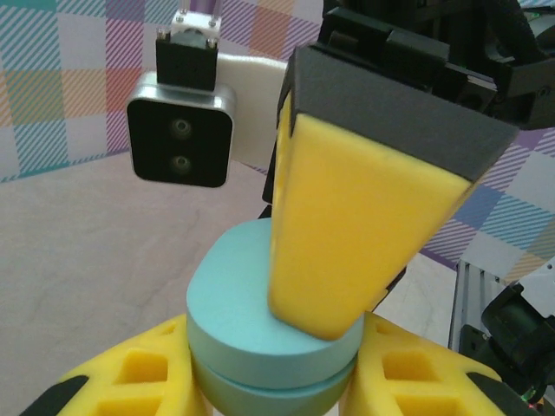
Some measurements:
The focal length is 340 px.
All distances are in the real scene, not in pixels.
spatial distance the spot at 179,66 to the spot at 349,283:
0.11 m
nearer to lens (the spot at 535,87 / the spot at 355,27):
the spot at 355,27
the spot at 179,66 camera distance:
0.13 m
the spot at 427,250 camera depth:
0.74 m
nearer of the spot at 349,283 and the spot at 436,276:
the spot at 349,283
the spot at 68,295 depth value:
0.40 m
